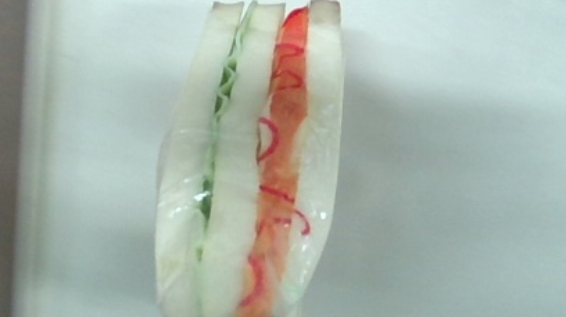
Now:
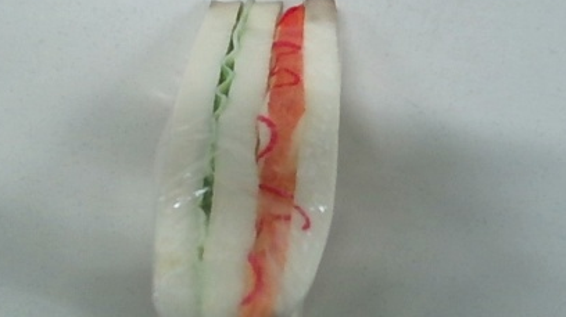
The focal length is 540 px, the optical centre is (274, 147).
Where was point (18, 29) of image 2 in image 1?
hidden
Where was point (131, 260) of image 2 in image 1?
hidden
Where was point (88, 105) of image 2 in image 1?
hidden
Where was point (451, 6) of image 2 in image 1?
[558, 42]
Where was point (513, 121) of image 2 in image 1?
out of view
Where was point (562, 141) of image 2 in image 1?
out of view
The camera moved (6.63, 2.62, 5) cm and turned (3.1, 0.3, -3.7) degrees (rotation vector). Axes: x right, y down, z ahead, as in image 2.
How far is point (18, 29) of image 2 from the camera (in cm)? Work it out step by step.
In image 1: hidden, so can't triangulate
Depth ≈ 20.5 cm
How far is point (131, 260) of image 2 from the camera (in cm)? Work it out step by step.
In image 1: hidden, so can't triangulate
Depth ≈ 22.6 cm
